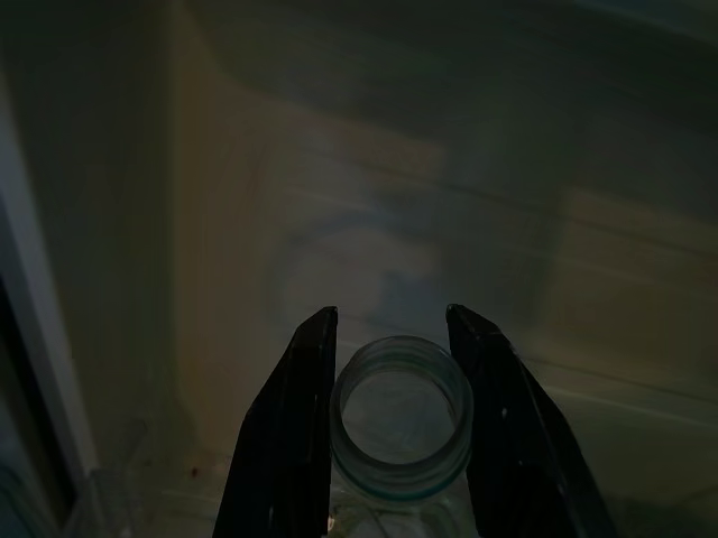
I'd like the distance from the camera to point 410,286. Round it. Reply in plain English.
Somewhere near 0.21 meters.
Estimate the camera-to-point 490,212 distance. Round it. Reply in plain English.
Estimated at 0.19 meters.
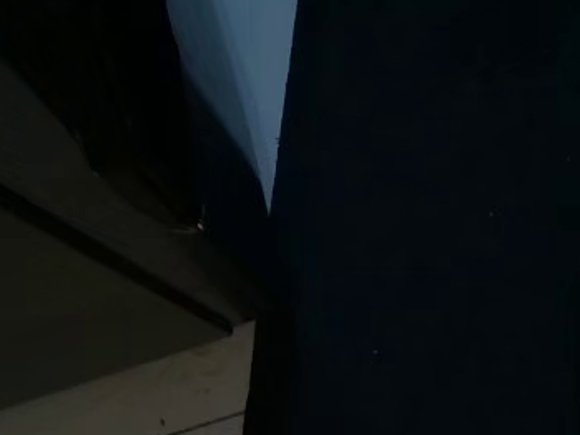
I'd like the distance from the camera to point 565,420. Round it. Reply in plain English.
Somewhere near 0.57 meters.
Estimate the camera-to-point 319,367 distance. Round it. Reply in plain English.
Estimated at 0.65 meters.
